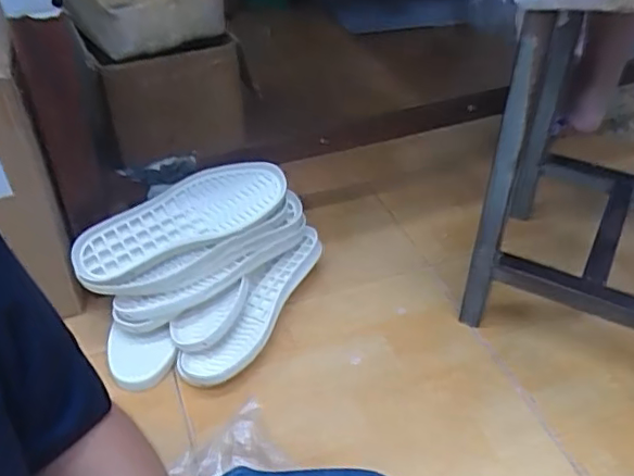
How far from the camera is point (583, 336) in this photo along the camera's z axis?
0.869m

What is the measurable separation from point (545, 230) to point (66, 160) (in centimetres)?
74.5

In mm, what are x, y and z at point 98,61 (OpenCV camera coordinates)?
(-326, -263, 929)

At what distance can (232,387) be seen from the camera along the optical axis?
2.570 ft

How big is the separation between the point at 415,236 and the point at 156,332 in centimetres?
45.6

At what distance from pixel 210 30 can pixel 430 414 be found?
66.2 centimetres

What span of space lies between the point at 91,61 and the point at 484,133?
0.730m

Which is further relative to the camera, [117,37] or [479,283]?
[117,37]

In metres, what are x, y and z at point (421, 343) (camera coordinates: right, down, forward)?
(0.143, 0.144, 0.850)

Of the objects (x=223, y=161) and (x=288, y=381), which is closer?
(x=288, y=381)

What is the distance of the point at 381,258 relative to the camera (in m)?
1.010

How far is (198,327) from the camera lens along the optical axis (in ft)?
2.750

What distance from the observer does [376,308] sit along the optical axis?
0.900 metres

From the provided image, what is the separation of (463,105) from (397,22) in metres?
0.986

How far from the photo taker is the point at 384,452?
0.727 metres

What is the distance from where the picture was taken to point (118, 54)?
946 millimetres

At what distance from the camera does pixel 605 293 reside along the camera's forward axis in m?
0.756

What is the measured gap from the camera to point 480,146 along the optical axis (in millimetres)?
1233

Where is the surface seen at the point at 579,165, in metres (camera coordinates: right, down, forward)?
(0.404, -0.111, 0.961)

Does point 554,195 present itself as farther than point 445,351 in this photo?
Yes

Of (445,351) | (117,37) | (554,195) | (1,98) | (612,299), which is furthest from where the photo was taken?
(554,195)

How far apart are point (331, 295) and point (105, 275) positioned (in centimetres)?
31.7

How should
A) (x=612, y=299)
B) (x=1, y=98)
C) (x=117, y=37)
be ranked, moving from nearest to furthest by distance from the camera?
(x=1, y=98) < (x=612, y=299) < (x=117, y=37)
